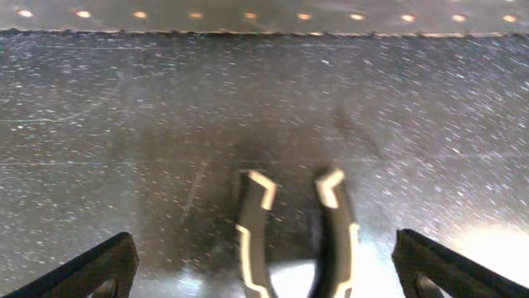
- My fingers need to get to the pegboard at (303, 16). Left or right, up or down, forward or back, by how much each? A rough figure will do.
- 2 cm right, 7 cm up, 8 cm forward.
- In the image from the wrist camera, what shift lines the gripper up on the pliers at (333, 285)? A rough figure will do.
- 3 cm right, 4 cm down.
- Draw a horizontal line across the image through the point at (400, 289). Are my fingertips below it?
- No.
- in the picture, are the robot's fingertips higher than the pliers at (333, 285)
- Yes.
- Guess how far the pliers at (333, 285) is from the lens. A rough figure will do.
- Roughly 12 cm.
